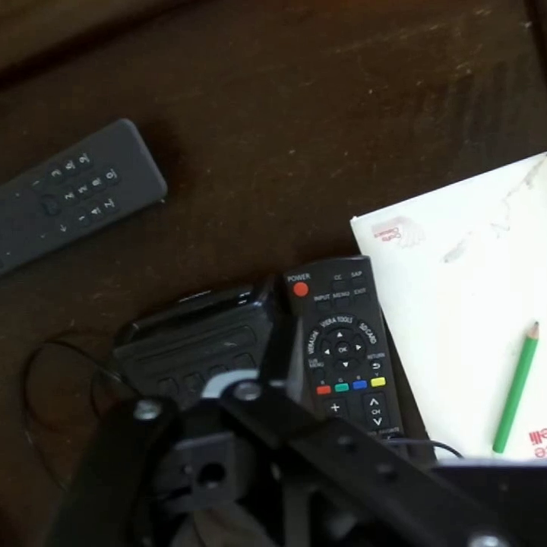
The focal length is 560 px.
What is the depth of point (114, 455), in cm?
9.5
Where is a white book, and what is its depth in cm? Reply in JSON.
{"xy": [477, 266], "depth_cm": 31.7}
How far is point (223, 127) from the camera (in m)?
0.311
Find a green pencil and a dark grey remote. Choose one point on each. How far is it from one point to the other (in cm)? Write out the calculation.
Green pencil: at (516, 387), depth ≈ 32.8 cm
Dark grey remote: at (36, 213), depth ≈ 30.9 cm
Offset in the image plane ≈ 29.0 cm
Depth offset = 32.8 − 30.9 = 1.9 cm
Total distance = √(offset in the image plane² + depth offset²) = √(29.0² + 1.9²) = 29.1 cm
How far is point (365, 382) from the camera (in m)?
0.317
